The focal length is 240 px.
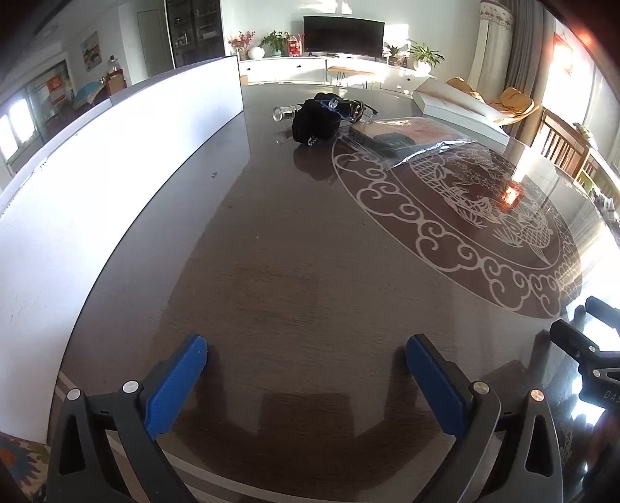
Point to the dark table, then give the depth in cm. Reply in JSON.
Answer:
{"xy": [295, 271], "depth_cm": 13.6}

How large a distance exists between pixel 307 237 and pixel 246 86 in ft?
1.775

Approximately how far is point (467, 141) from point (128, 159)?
401 millimetres

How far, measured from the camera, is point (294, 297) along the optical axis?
0.127 meters

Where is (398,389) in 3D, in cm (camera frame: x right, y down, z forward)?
(4.5, 5.8, 9.7)

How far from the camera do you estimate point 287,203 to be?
17.0 centimetres

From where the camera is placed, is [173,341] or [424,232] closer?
[173,341]

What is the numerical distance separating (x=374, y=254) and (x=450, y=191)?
4.77 inches

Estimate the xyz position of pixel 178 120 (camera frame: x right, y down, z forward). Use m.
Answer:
(-0.126, -0.150, 0.183)

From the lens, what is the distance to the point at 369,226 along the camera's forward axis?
156 mm

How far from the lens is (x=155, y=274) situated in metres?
0.136

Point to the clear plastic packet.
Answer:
[403,137]

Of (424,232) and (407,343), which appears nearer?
(407,343)

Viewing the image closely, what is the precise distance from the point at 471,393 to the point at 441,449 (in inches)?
2.02

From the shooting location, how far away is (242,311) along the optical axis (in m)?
0.122

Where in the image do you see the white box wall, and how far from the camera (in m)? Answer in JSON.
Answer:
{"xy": [128, 155], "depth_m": 0.137}

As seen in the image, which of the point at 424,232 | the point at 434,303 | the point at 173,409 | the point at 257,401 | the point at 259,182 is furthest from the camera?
the point at 259,182

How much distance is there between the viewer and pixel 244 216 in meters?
0.164

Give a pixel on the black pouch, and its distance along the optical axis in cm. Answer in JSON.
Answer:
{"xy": [315, 125], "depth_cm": 20.6}

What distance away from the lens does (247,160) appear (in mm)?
210

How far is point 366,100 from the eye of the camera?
13.75 inches
